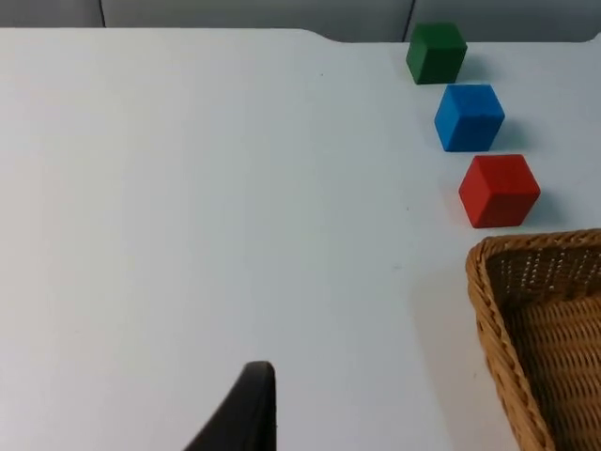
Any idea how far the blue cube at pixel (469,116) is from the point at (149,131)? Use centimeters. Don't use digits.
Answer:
Thirty-three centimetres.
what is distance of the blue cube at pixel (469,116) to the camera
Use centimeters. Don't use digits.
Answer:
Fifty-nine centimetres.
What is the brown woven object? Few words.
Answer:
A wicker basket
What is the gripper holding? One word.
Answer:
Nothing
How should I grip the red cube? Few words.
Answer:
Gently, by two opposite sides
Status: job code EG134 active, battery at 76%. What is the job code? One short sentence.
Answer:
The job code is EG134.
